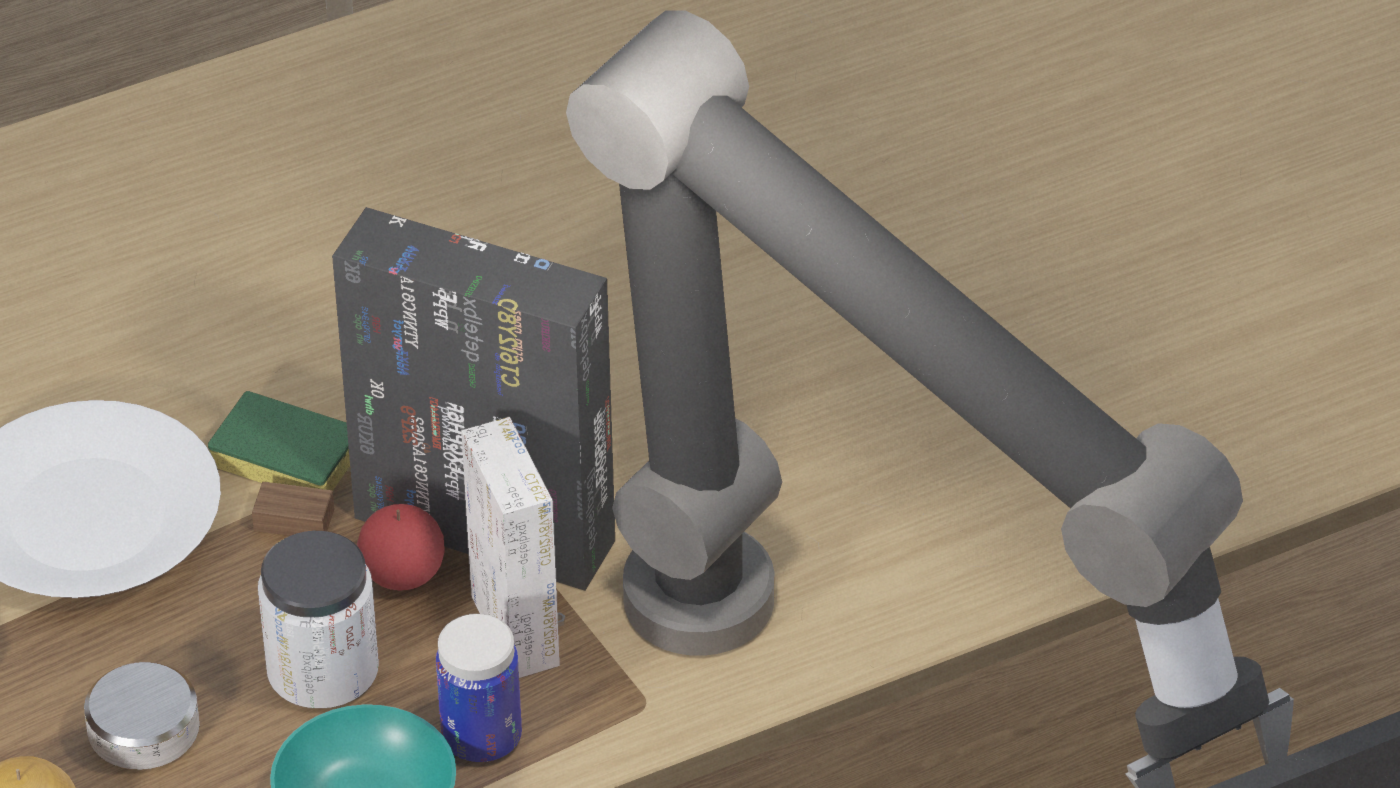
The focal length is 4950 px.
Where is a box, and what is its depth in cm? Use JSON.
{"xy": [511, 541], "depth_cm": 369.4}
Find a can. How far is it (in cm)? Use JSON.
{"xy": [141, 715], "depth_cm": 373.6}
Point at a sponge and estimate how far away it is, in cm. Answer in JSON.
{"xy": [281, 444], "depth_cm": 394.6}
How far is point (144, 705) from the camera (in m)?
3.74
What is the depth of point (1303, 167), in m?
4.20
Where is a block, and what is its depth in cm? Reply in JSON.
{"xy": [292, 509], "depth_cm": 390.0}
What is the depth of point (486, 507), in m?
3.72
